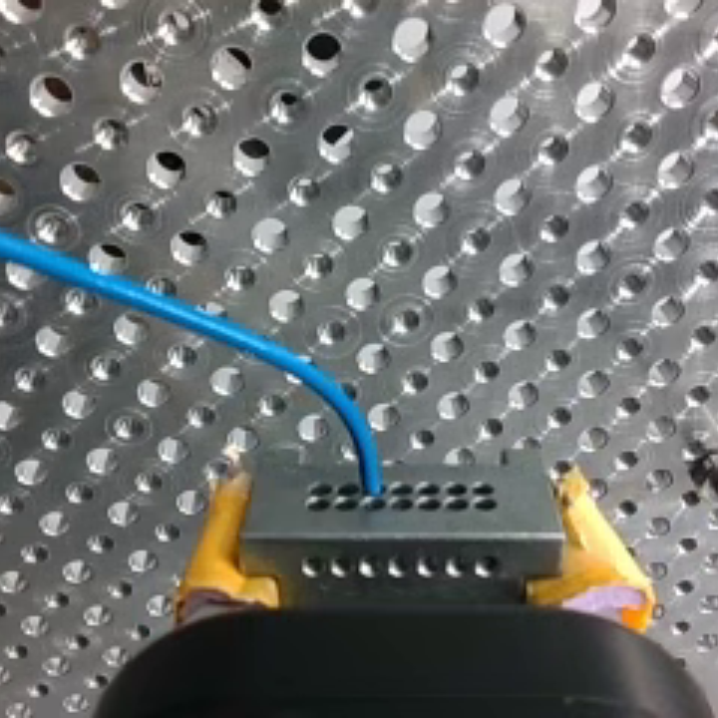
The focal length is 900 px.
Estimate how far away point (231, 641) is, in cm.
8.2
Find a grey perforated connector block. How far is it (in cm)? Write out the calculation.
Pixel: (441, 542)
Endpoints: (243, 531), (560, 528)
Apparent size = √((560 - 243)² + (531 - 528)²) = 317 px
Real size ≈ 4.0 cm
Distance = focal length × real size / apparent size = 900 × 4.0 / 317 = 11.4 cm
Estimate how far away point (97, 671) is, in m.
0.303
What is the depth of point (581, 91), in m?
0.208
